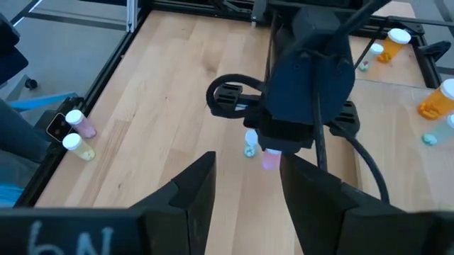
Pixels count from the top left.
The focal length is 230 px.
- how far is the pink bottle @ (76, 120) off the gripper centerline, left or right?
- left 0.269 metres
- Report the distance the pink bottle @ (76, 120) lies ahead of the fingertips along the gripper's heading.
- about 0.270 metres
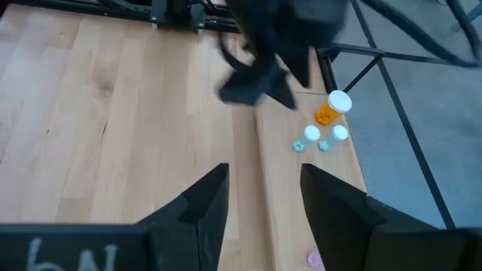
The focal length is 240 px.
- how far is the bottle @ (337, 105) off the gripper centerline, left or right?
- right 0.164 metres
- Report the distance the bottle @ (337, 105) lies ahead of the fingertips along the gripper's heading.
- about 0.332 metres
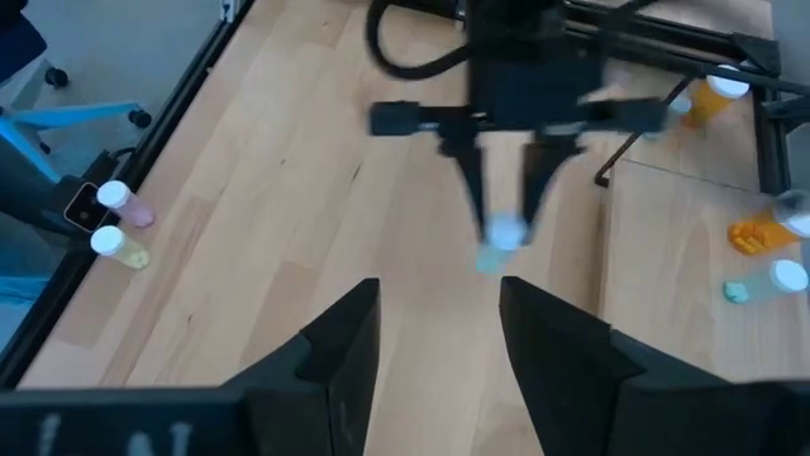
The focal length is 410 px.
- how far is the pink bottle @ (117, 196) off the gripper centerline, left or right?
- left 0.291 metres
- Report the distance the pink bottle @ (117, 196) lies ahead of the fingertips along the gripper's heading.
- about 0.281 metres
